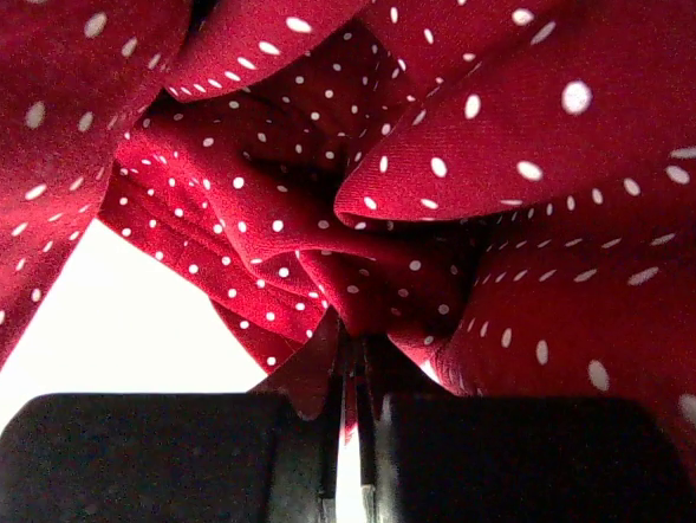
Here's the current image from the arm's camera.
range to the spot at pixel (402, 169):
3.6 inches.
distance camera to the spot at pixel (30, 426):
1.3 inches.
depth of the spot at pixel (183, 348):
7.2 inches.
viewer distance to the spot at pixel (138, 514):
1.2 inches.
